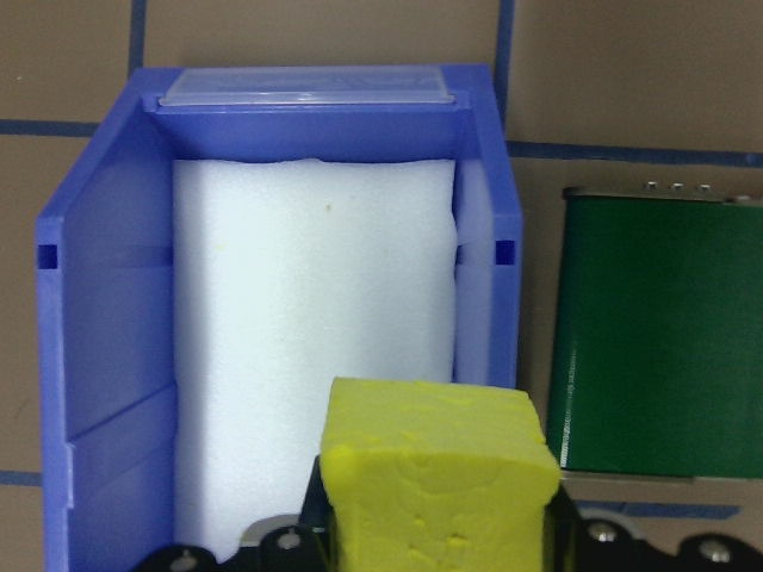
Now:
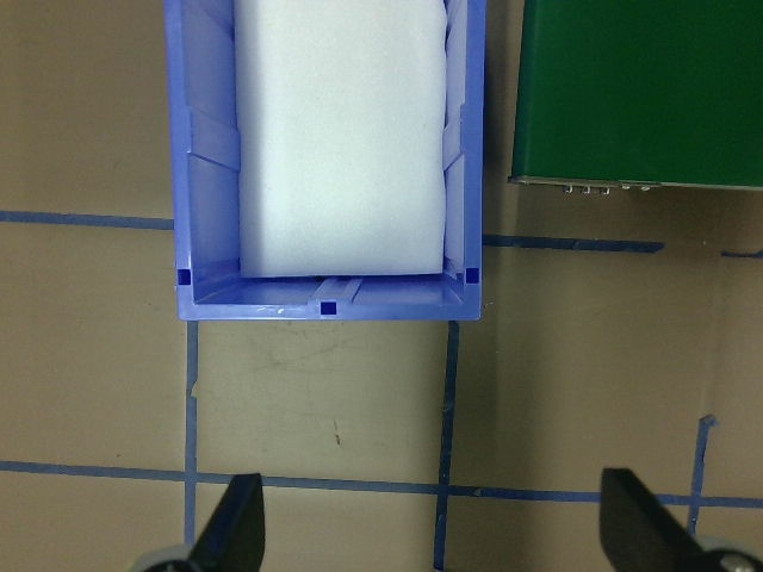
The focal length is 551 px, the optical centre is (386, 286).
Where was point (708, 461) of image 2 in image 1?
out of view
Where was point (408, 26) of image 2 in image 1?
[404, 248]
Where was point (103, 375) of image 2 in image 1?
out of view
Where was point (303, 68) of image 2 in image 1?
[263, 301]
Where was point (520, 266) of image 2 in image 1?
hidden
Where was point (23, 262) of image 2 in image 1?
out of view
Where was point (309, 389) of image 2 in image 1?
out of view
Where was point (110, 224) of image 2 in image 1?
[10, 477]
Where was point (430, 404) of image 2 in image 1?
out of view
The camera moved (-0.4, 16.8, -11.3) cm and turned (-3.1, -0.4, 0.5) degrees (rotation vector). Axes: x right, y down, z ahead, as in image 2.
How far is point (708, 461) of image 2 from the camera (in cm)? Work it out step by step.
Match in image 1: out of view, so can't triangulate
Estimated depth ≈ 51.0 cm
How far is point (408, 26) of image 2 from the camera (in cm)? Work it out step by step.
Match in image 1: (404, 248)
Lens distortion: small
Without the rotation = (404, 248) rotated by (3.1, 0.4, -0.5) degrees = (407, 218)
Shift in y = 218 − 26 = 192 px
Pixels from centre = 218 − 286 = -68 px
Depth = (focal length × move down − pixels from centre × move ahead) ÷ shift = (551 × 16.8 − (-68) × (-11.3)) ÷ 192 = (9256.8 − 768.4) ÷ 192 = 8488.4 ÷ 192 = 44.2 cm
